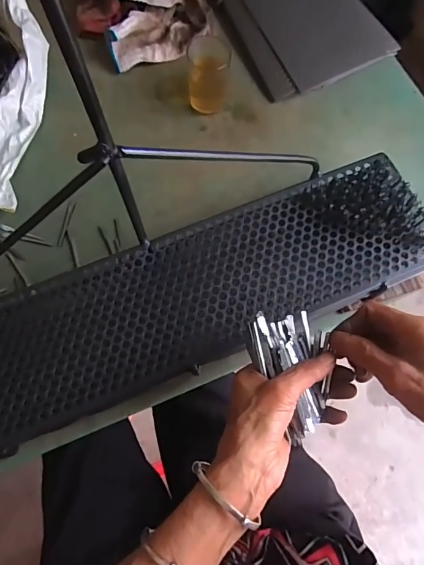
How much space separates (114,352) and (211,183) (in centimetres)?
26.8

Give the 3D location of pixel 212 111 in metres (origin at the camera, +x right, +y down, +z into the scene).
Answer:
(0.001, -0.249, 0.570)

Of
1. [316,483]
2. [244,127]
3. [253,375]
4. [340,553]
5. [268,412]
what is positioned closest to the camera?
[268,412]

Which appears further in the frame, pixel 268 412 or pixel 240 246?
pixel 240 246

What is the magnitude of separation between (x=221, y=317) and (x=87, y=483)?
269 millimetres

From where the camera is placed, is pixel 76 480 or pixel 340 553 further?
pixel 76 480

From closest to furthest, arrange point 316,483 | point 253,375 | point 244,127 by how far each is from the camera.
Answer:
1. point 253,375
2. point 316,483
3. point 244,127

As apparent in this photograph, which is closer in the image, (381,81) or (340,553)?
(340,553)

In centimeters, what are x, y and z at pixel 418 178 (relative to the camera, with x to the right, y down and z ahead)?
(28.7, -14.5, 54.1)

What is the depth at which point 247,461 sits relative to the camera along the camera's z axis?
0.280m

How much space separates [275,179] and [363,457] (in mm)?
801

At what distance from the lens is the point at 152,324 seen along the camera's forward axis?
410 mm

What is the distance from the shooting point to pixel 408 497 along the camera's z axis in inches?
37.53

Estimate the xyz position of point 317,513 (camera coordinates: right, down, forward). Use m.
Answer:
(0.115, 0.253, 0.428)

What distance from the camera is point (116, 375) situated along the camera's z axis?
1.286ft

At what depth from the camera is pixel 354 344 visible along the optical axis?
323mm

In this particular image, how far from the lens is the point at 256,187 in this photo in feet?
1.767

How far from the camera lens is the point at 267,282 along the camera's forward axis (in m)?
0.419

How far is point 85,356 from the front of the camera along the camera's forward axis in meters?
0.398

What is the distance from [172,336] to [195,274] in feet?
0.235

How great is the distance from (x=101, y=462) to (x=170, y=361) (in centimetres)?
19.6

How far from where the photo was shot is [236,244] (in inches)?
16.92

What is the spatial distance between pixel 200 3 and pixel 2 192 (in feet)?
1.365
